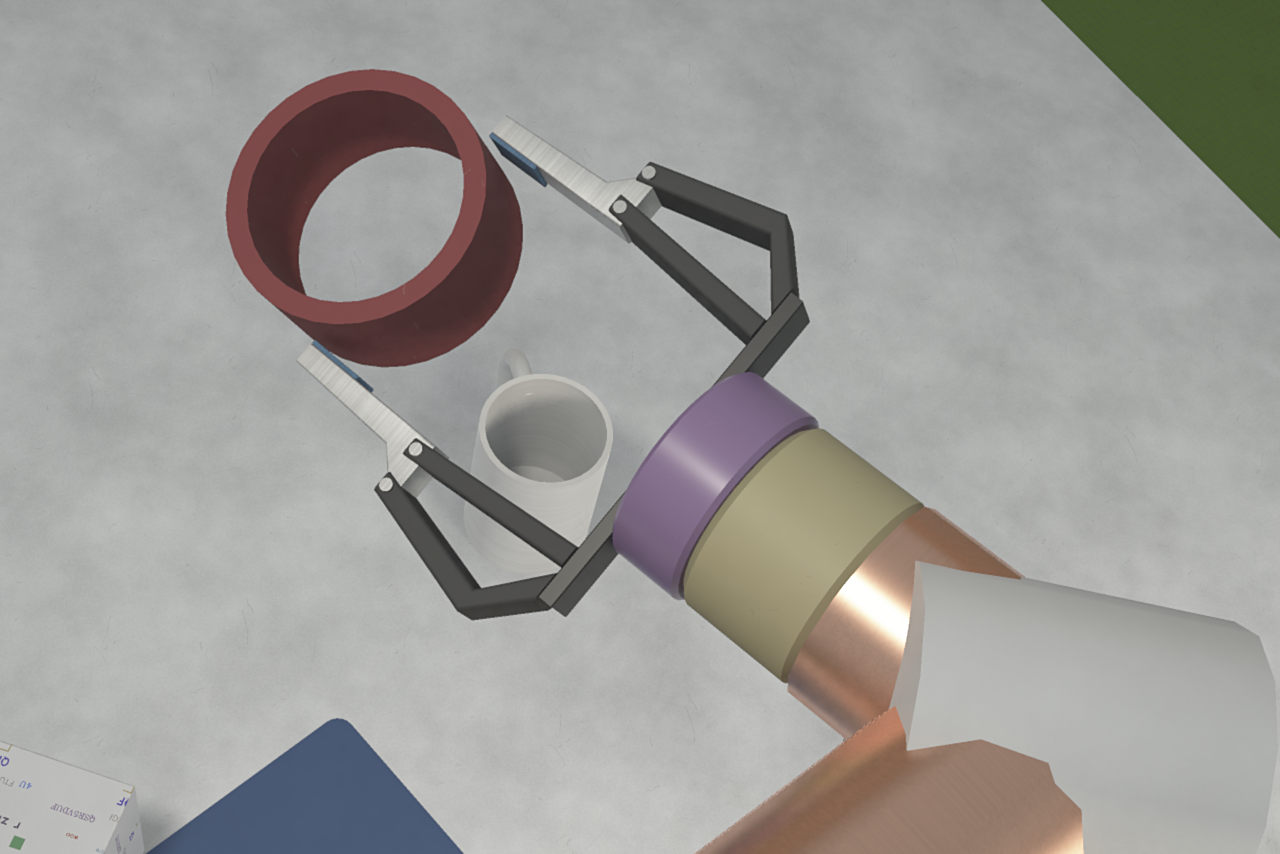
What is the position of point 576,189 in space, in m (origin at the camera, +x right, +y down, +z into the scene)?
(-0.021, -0.080, 0.646)

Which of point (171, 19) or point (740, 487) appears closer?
point (740, 487)

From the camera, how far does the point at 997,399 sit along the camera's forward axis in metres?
1.105

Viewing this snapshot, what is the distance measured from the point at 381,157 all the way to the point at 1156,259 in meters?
0.474

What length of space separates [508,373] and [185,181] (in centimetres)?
23.9

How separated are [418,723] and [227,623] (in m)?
0.108

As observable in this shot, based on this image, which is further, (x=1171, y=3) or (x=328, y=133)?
(x=1171, y=3)

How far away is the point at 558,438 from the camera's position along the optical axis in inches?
39.28

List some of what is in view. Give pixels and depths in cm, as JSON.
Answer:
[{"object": "mug", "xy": [539, 448], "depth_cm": 101.0}]

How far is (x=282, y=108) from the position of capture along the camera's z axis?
25.94 inches

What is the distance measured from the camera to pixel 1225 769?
532 mm

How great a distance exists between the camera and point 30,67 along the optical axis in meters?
1.121

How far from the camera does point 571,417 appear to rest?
97.7 cm

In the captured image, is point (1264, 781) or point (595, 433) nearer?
point (1264, 781)

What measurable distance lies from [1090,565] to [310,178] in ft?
1.774

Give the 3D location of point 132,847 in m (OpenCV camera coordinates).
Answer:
(-0.226, 0.187, 0.857)

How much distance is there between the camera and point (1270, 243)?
1.205 m

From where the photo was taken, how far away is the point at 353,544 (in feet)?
3.241
